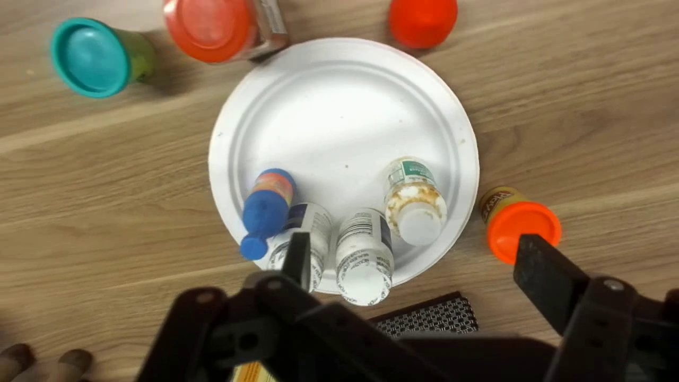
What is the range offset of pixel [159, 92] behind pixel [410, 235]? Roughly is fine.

about 5 centimeters

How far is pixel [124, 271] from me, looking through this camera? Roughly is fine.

about 39 centimeters

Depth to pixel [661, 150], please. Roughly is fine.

about 31 centimeters

